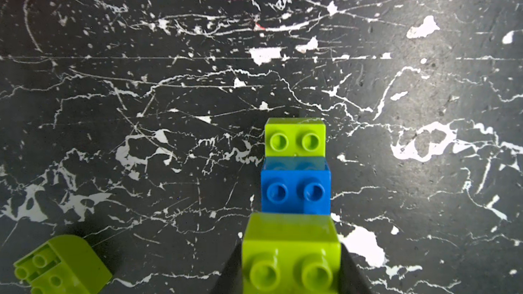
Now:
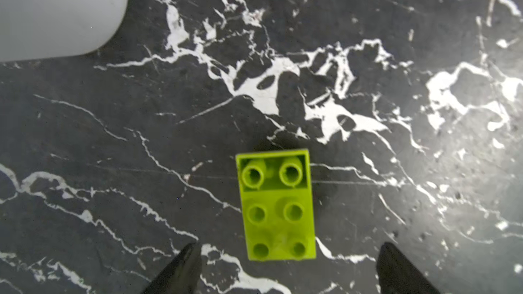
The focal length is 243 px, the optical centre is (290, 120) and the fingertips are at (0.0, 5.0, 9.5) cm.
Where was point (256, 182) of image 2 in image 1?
[25, 275]
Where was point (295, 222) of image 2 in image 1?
[59, 286]
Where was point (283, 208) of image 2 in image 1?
[48, 282]
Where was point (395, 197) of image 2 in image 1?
[143, 231]
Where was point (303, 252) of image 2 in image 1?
out of view
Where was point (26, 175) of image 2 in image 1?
out of view
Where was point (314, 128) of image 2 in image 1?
[73, 215]
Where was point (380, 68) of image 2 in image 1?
[85, 163]
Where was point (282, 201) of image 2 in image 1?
[46, 278]
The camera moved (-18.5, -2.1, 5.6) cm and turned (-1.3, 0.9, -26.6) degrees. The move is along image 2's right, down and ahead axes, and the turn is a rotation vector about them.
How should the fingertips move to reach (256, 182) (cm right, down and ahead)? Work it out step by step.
Match in image 1: (25, 275)
Lens distortion: small
Without the rotation = (25, 275) rotated by (1.3, -0.9, 26.6) degrees = (-22, 134)
Disparity in x = -22 − 256 = -278 px
Pixels from centre = -22 − 290 = -312 px
Depth = (focal length × move right − pixels from centre × move ahead) ÷ disparity = (243 × (-18.5) − (-312) × 5.6) ÷ (-278) = (-4495.5 − (-1747.2)) ÷ (-278) = -2748.3 ÷ (-278) = 9.9 cm
Right of the camera = (x − centre x) × depth ÷ focal length = (256 − 290) × 9.9 ÷ 243 = -1.4 cm
Down from the camera = (y − centre y) × depth ÷ focal length = (182 − 120) × 9.9 ÷ 243 = 2.5 cm
From the fingertips = (right, down, depth) − fingertips = (-1.4, 2.5, 9.9) − (0.0, 5.0, 9.5) = (-1.4, -2.5, 0.4) cm
Between the fingers? no
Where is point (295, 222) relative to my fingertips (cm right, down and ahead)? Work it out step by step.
Match in image 1: (59, 286)
Lens distortion: small
Without the rotation = (59, 286) rotated by (1.3, -0.9, 26.6) degrees = (5, 159)
Disparity in x = 5 − 295 = -290 px
Pixels from centre = 5 − 290 = -285 px
Depth = (focal length × move right − pixels from centre × move ahead) ÷ disparity = (243 × (-18.5) − (-285) × 5.6) ÷ (-290) = (-4495.5 − (-1596)) ÷ (-290) = -2899.5 ÷ (-290) = 10.0 cm
Right of the camera ≈ 0.2 cm
Down from the camera ≈ 4.0 cm
From the fingertips = (right, down, depth) − fingertips = (0.2, 4.0, 10.0) − (0.0, 5.0, 9.5) = (0.2, -1.0, 0.5) cm
Between the fingers? maybe
